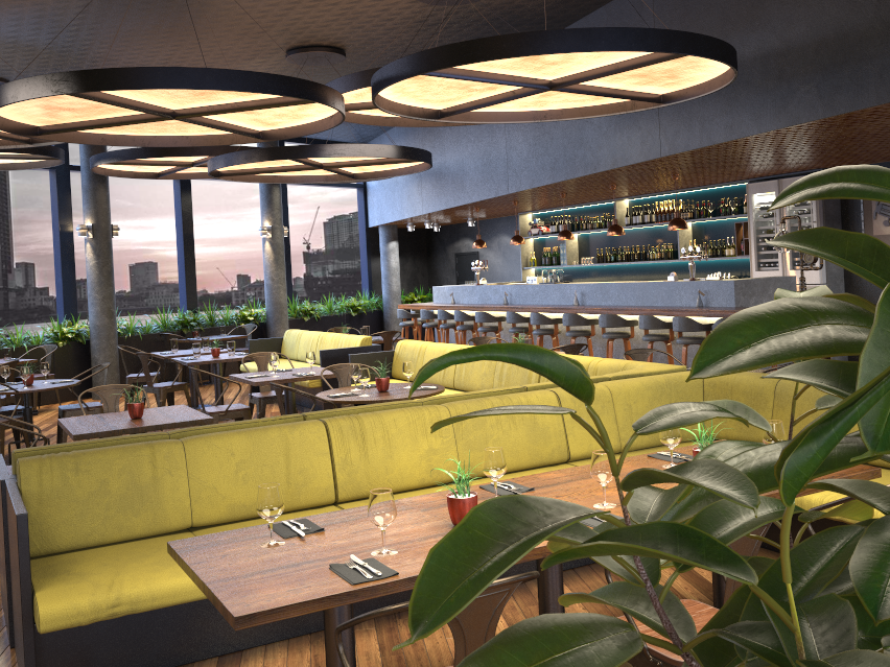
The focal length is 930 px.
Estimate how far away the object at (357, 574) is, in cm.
288.2
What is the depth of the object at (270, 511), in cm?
320.9
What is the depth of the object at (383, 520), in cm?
304.4
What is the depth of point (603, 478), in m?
3.434
